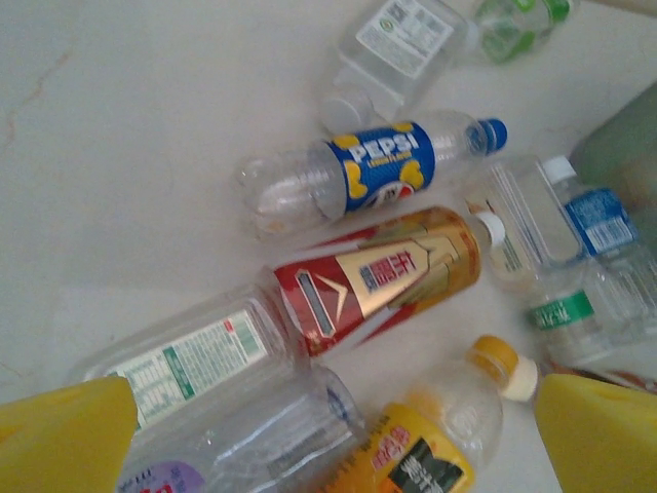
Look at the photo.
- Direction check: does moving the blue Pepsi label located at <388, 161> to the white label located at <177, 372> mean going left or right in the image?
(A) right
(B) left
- (B) left
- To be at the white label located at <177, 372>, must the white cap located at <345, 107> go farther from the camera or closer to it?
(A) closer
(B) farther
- (A) closer
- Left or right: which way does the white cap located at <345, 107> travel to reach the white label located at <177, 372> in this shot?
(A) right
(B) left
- (B) left
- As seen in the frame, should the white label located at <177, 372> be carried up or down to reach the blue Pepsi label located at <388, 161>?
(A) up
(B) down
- (A) up
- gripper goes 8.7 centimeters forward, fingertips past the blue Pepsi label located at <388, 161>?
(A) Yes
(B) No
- (B) No
